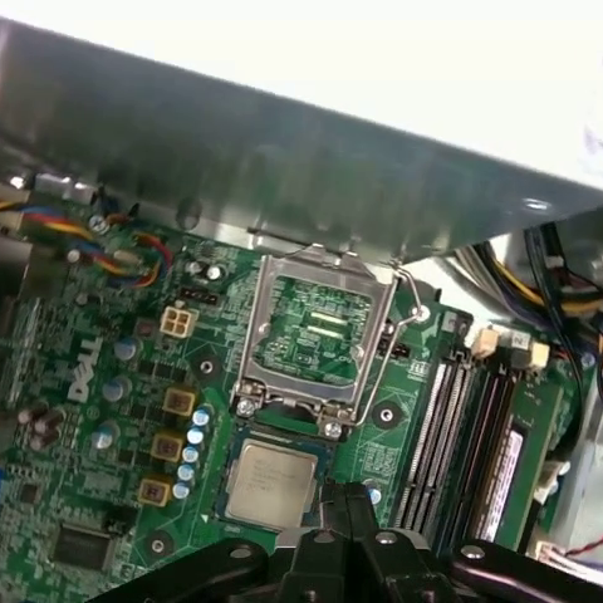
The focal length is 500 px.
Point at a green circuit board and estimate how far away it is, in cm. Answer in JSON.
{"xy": [114, 415], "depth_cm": 20.0}
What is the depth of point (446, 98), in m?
0.060
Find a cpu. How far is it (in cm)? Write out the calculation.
Pixel: (273, 484)
Edges: (231, 476), (312, 496)
Size in pixels = √((312 - 231)² + (496 - 476)²) = 83 px
Actual size ≈ 3.3 cm
Depth = focal length · actual size / size in pixels = 500 · 3.3 / 83 = 19.9 cm
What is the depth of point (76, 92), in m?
0.082
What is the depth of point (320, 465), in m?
0.200
